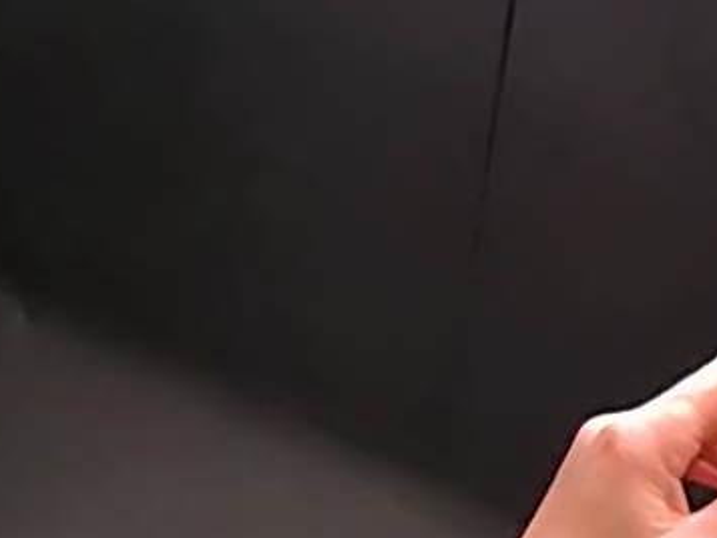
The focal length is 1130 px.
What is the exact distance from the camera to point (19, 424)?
1.223m

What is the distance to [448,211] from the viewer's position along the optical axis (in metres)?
1.477

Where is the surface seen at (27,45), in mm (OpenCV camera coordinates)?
(-347, -234, 1186)

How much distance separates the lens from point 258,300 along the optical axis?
1.482 metres

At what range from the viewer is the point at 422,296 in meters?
1.506

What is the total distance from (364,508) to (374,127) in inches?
20.32

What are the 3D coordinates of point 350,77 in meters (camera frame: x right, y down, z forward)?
(-0.010, -0.227, 1.344)

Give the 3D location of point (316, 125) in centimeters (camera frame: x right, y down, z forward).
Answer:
(-5.1, -17.4, 137.6)

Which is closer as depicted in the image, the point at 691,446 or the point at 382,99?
the point at 691,446

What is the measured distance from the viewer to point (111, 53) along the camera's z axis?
1.231m

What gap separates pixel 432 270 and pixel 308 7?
1.303 feet

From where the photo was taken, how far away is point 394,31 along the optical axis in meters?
1.314

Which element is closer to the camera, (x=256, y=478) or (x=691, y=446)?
(x=691, y=446)

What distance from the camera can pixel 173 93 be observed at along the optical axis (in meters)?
1.293

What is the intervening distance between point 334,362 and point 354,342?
0.038 metres

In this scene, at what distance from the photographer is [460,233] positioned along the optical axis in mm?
1493

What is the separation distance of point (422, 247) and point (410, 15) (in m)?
0.324

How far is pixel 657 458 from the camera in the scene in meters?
0.367

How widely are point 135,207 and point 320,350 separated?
12.18 inches

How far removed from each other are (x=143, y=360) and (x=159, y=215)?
18.1cm
